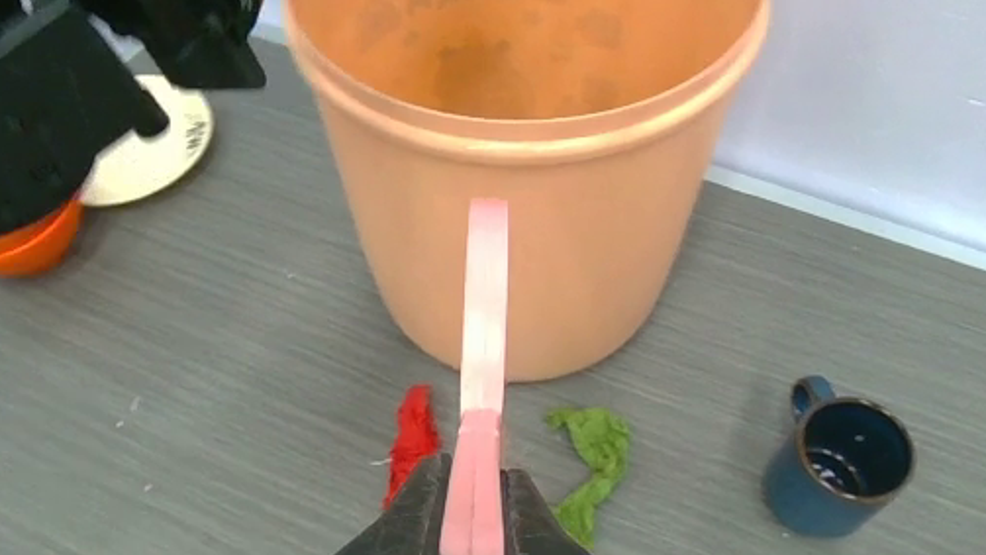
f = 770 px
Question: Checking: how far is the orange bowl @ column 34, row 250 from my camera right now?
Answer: 54.0 cm, roughly.

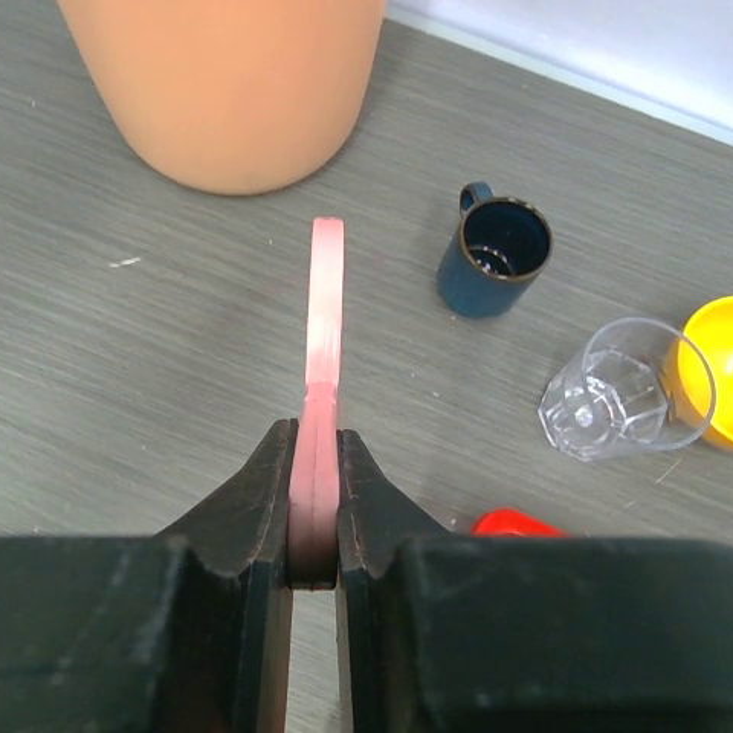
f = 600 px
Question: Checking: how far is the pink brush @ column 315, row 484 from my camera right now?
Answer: 10.6 cm, roughly.

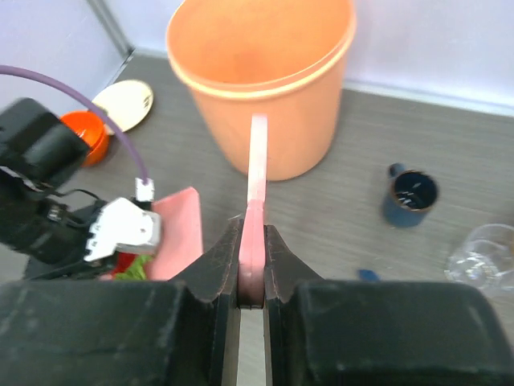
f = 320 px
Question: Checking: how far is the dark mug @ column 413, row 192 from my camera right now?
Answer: 47.0 cm, roughly.

